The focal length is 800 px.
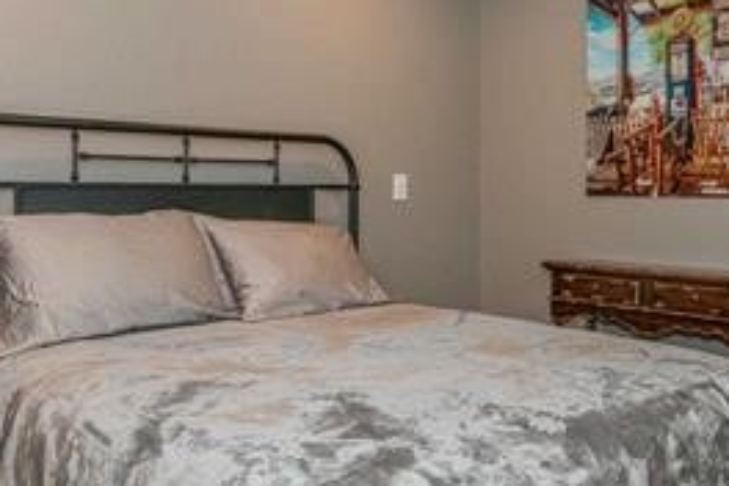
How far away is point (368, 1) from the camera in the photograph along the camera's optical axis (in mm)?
3985

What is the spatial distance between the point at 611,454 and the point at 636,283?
6.07 ft

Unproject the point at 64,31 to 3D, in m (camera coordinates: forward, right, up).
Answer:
(3.13, -1.05, 0.78)

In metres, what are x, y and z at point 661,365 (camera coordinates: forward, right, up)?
(2.05, 0.79, -0.33)

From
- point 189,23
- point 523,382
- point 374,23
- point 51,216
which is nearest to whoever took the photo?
point 523,382

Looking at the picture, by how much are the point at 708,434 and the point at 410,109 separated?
2.70 meters

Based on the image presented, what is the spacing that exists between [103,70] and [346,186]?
1187 mm

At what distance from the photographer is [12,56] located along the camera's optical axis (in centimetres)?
304

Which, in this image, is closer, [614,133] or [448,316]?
[448,316]

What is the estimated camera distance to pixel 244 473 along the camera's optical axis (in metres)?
1.45

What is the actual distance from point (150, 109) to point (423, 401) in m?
2.01

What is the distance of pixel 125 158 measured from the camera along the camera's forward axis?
331 centimetres

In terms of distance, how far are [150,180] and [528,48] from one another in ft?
6.84

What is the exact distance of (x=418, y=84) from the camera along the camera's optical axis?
423 centimetres

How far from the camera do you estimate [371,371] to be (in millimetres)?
2106

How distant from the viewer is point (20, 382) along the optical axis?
7.67ft

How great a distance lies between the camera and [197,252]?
2.99 m

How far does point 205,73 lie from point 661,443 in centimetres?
246

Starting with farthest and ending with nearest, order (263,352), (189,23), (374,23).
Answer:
(374,23) > (189,23) > (263,352)

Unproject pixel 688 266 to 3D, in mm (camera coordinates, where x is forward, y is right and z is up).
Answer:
(3513, 1502, -109)

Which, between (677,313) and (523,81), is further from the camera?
(523,81)

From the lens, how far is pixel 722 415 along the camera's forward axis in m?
1.88

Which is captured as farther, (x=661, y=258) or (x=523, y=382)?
(x=661, y=258)
